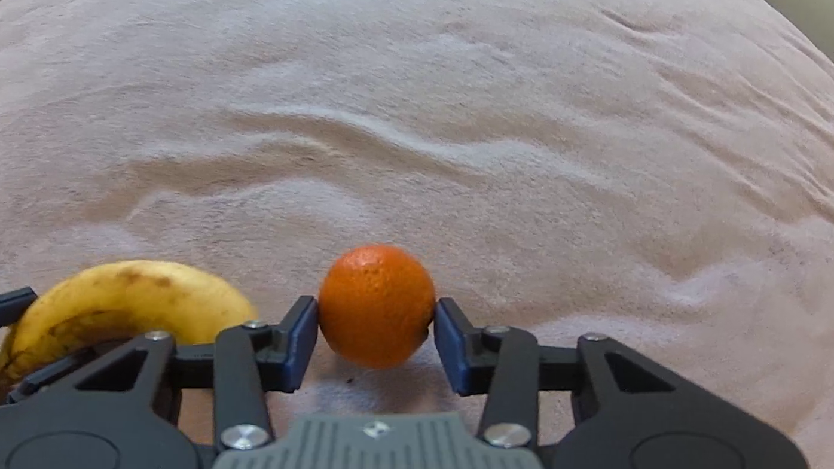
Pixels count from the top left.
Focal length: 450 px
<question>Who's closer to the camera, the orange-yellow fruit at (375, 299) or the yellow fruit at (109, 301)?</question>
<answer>The orange-yellow fruit.</answer>
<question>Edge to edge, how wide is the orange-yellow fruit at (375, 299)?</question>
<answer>3.5 cm.</answer>
